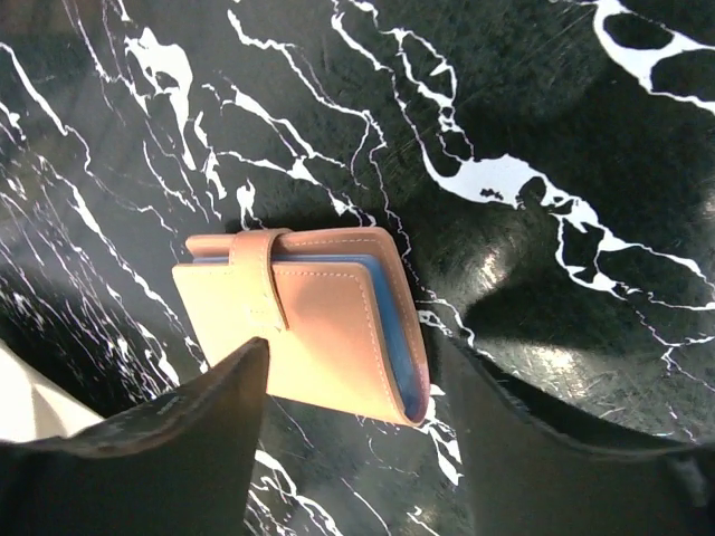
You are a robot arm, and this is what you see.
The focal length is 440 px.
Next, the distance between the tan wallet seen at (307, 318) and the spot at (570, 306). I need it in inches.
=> Straight line: 3.4 inches.
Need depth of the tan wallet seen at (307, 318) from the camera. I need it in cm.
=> The camera is 15.8 centimetres from the tan wallet seen at (307, 318).
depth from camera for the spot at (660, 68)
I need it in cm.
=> It's roughly 9.8 centimetres from the lens.
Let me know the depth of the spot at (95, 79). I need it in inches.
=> 7.9 inches from the camera.
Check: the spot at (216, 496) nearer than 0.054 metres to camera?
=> No.
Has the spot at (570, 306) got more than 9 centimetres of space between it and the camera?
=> Yes.
